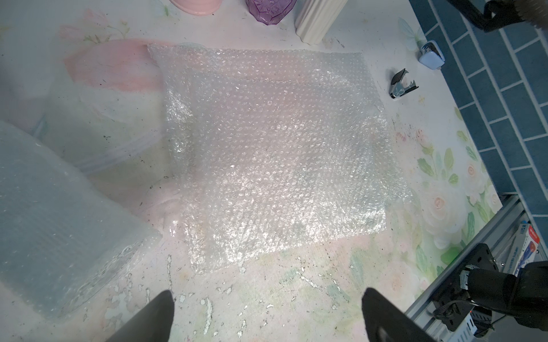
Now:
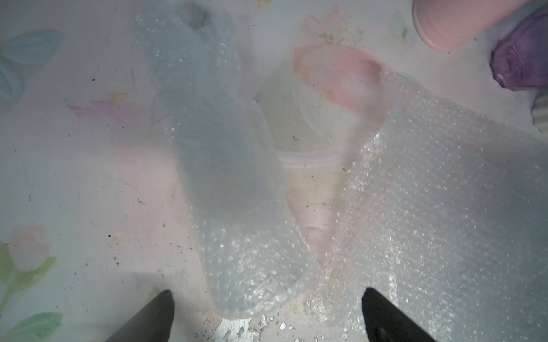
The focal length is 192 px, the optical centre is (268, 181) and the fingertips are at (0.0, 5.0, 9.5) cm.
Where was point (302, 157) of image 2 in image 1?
[123, 149]
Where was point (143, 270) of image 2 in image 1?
out of view
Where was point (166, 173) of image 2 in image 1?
out of view
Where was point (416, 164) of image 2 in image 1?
[221, 108]
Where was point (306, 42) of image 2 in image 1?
[73, 50]
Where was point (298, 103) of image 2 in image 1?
[92, 105]
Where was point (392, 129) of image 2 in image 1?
[186, 89]
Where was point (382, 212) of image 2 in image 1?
[217, 157]
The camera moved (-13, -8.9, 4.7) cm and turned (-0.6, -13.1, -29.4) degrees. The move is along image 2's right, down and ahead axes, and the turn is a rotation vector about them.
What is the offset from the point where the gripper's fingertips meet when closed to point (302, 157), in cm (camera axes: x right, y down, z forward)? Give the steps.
In image 1: (123, 149)
Lens distortion: small
Without the rotation = (123, 149) rotated by (0.6, 13.1, 29.4) degrees = (210, 101)
Shift in x = 210 - 302 = -92 px
Pixels from centre = 210 - 268 = -58 px
Depth = (focal length × move right - pixels from centre × move ahead) / shift = (192 × (-13) - (-58) × 4.7) / (-92) = (-2496 - (-272.6)) / (-92) = -2223.4 / (-92) = 24.2 cm
Right of the camera = (x - centre x) × depth / focal length = (302 - 268) × 24.2 / 192 = 4.3 cm
Down from the camera = (y - centre y) × depth / focal length = (157 - 181) × 24.2 / 192 = -3.0 cm
Offset = (right, down, depth) - fingertips = (4.3, -3.0, 24.2) - (0.0, 5.0, 9.5) = (4.3, -8.0, 14.7) cm
Is that point where the fingertips would close? no
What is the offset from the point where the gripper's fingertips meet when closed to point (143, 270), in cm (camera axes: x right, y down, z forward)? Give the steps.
In image 1: out of view, so can't triangulate
Estimated depth ≈ 21.4 cm
Right of the camera ≈ -13.9 cm
Down from the camera ≈ 9.2 cm
Offset = (right, down, depth) - fingertips = (-13.9, 9.2, 21.4) - (0.0, 5.0, 9.5) = (-13.9, 4.2, 11.9) cm
Is that point where the fingertips would close? no
